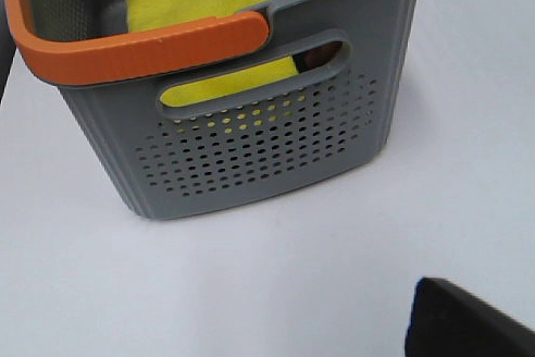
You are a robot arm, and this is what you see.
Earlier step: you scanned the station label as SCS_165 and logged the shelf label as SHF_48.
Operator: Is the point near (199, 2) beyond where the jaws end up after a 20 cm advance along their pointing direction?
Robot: yes
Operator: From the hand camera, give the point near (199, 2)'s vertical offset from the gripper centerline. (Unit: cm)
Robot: up by 4.3
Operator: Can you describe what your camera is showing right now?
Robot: A grey plastic basket with an orange handle sits on a white surface with something yellow inside it, and a dark shape shows at the lower right.
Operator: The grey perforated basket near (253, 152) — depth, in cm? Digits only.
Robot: 38.2
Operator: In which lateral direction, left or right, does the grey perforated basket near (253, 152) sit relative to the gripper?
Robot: right
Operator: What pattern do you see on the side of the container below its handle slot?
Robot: It has rows of small round holes.
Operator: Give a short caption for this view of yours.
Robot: Grey basket on a white surface
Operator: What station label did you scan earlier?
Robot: The station label I scanned was SCS_165.
